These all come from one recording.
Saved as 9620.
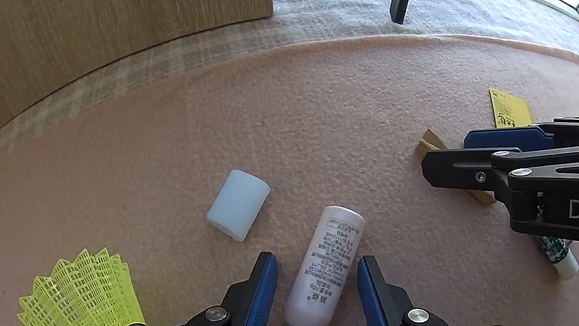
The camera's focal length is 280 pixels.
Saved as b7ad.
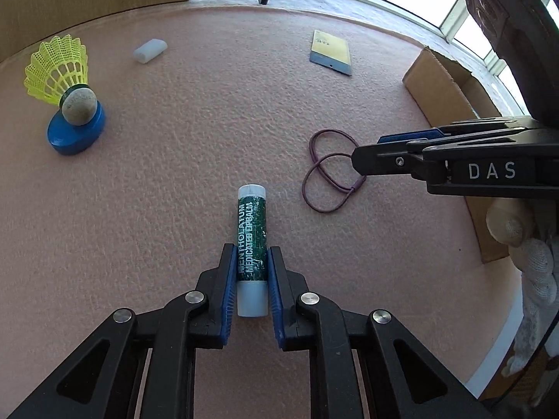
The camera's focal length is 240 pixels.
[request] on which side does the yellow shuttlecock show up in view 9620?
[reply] left
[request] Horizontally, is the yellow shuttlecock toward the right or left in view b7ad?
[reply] left
